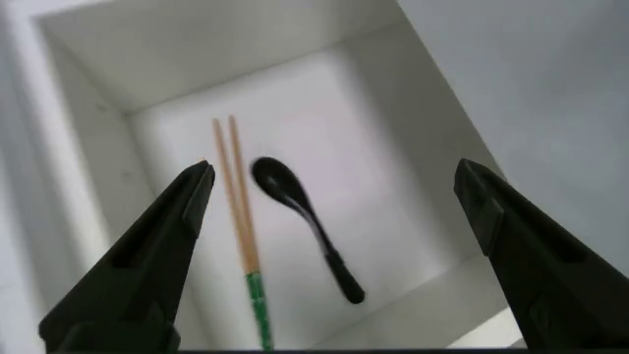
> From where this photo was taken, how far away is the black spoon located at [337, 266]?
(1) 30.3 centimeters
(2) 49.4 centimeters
(1)
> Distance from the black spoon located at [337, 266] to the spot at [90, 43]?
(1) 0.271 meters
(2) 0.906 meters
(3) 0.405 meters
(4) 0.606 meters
(1)
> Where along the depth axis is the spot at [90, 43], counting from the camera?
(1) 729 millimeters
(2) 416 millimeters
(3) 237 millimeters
(3)
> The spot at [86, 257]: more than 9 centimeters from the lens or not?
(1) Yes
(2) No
(1)
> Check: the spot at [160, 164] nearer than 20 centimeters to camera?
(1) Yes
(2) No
(2)
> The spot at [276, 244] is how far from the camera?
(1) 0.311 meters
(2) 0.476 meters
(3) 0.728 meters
(1)
